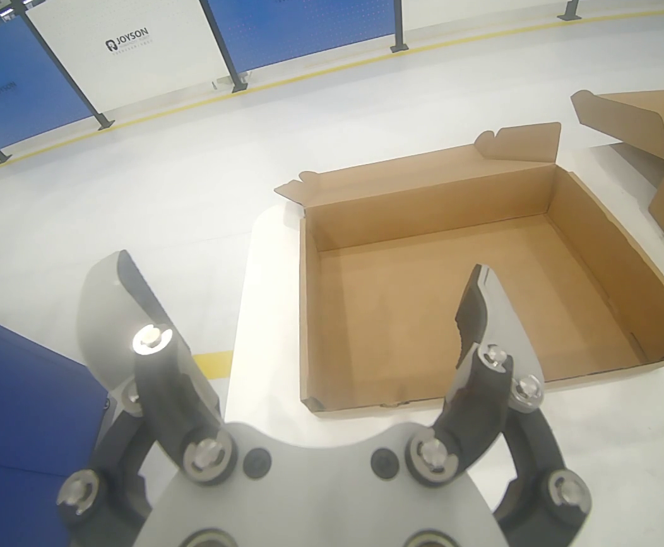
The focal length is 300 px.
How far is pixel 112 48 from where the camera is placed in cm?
245.2

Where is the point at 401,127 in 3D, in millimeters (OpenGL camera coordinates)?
(452, 945, -1889)

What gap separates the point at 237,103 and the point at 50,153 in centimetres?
217.5

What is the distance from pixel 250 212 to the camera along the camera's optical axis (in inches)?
66.76

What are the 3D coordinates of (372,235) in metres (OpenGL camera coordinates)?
(0.054, 0.051, -0.401)

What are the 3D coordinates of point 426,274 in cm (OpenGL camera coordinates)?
(11.4, -0.1, -36.6)

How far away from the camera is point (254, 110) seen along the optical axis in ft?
8.07

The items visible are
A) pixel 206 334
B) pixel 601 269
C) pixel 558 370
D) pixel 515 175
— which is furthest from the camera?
pixel 206 334

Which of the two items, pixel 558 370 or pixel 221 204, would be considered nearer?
pixel 558 370

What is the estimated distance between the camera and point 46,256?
1.84 metres

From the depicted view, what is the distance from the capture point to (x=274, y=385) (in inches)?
12.72

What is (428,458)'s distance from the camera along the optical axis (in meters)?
0.06

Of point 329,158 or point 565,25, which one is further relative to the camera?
point 565,25

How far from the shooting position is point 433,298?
0.35 metres

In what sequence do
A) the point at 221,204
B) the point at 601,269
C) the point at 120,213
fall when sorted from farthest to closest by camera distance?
1. the point at 120,213
2. the point at 221,204
3. the point at 601,269

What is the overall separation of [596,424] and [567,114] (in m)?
2.07

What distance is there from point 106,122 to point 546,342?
163.66 inches

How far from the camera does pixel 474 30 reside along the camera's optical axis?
2.52 m

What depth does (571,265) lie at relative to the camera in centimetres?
33.5

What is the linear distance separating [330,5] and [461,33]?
122.4 cm

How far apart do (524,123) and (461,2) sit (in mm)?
1571

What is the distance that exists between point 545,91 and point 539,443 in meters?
2.49

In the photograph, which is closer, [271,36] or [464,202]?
[464,202]
